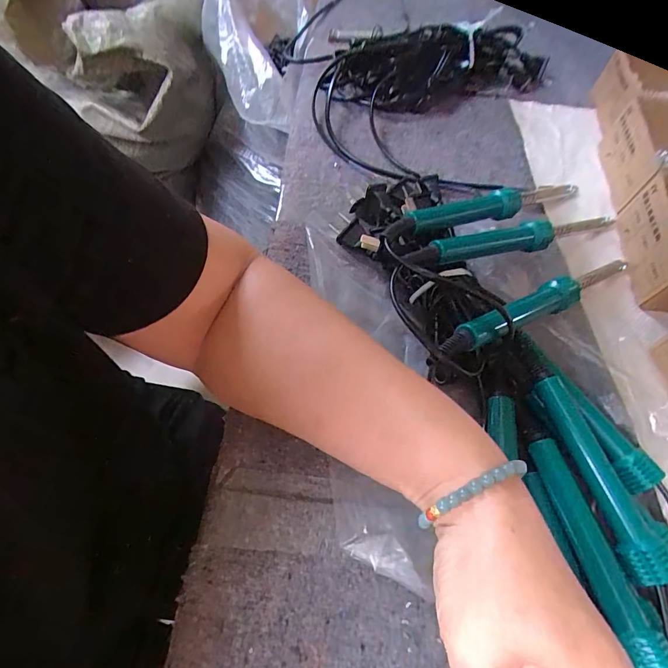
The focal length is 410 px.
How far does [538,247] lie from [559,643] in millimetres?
270

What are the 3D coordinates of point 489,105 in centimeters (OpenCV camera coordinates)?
(16.8, -24.8, 44.8)

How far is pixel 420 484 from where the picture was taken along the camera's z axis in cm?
18.9

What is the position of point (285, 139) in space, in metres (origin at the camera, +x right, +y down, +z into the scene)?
(-0.064, -0.254, 0.541)

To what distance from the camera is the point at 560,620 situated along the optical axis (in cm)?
14.3

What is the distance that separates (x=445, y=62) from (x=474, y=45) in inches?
1.23

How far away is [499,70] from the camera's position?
44.2cm

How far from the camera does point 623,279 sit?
0.35 meters

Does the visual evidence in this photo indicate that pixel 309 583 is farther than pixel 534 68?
No

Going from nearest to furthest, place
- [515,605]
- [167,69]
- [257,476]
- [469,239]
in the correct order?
[515,605]
[257,476]
[469,239]
[167,69]

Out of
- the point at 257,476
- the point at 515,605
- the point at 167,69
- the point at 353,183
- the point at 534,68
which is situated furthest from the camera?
the point at 167,69

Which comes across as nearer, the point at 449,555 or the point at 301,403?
the point at 449,555

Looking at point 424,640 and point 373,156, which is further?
point 373,156

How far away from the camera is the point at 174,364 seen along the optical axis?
273mm

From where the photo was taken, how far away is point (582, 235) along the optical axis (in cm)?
36.7

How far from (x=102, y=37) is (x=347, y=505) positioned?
0.58 m

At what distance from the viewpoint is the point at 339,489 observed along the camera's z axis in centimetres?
26.1

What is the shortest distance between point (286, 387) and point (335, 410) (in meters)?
0.03

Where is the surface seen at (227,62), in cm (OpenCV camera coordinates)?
(-12.7, -32.4, 49.3)

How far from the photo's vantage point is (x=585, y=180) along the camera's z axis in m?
0.41

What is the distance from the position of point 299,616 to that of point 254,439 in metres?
0.10

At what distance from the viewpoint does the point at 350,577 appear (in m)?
0.24

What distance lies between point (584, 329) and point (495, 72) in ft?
1.03
